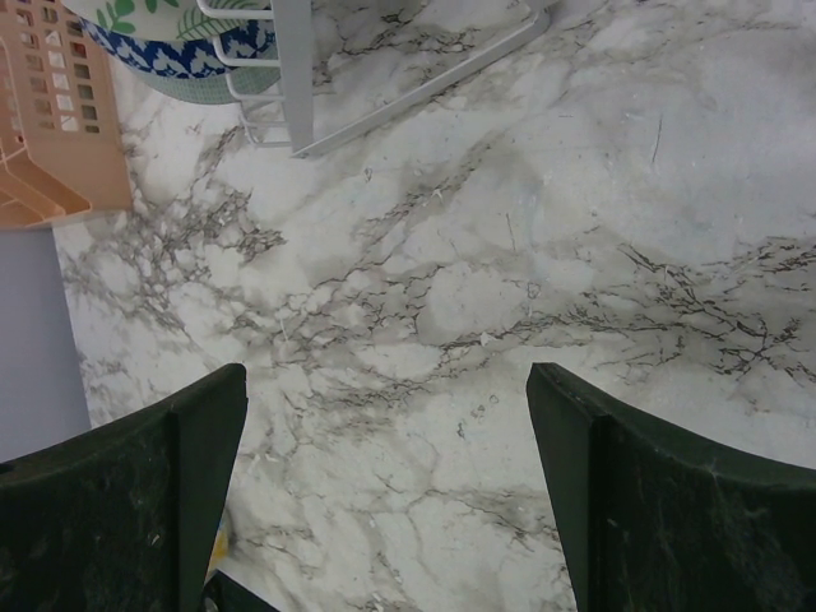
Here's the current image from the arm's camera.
Q1. Estimate how much forward motion is left before the fingertips draw even with the cream floral bowl at (166, 26). [m]
A1. 0.141

Q2. Which side of the fingers is the cream floral bowl at (166, 26) on, and how far over in m?
A2. left: 0.092

